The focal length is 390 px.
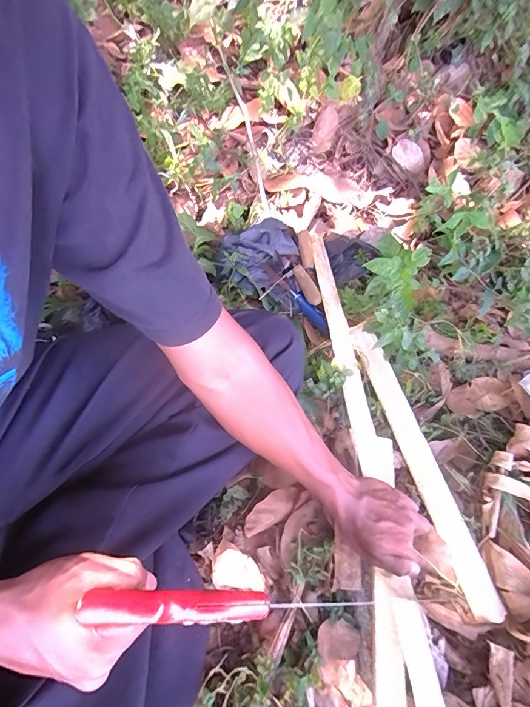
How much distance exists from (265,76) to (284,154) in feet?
0.523

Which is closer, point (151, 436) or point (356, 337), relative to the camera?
point (151, 436)

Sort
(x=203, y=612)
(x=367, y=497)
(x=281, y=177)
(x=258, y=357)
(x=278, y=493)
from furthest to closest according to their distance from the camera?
(x=281, y=177) → (x=278, y=493) → (x=367, y=497) → (x=258, y=357) → (x=203, y=612)

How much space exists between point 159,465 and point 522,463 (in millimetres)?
529

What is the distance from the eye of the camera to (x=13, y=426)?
1.309ft

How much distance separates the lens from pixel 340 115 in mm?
889

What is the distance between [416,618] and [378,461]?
0.189 meters

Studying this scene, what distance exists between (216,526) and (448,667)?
1.076 ft

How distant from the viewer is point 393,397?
26.12 inches

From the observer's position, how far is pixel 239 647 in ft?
1.504

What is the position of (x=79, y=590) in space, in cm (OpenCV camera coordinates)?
(-12.1, 15.5, 25.2)

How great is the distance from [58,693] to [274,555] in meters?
0.272

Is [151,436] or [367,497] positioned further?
[367,497]

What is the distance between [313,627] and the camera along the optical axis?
466 millimetres

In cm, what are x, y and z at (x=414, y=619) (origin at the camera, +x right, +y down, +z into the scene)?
(16.6, 29.5, 42.8)

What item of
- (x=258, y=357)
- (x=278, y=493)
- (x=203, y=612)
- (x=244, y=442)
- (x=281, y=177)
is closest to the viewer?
(x=203, y=612)

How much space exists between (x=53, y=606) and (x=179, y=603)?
8.0 cm

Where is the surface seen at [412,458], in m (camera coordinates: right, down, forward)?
(0.233, 0.165, 0.610)

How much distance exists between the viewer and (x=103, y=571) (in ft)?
0.861

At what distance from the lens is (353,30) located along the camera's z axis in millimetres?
868

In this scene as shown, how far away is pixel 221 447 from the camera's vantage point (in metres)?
0.423

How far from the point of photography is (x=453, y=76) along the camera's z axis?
0.947m

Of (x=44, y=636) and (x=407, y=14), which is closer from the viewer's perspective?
(x=44, y=636)
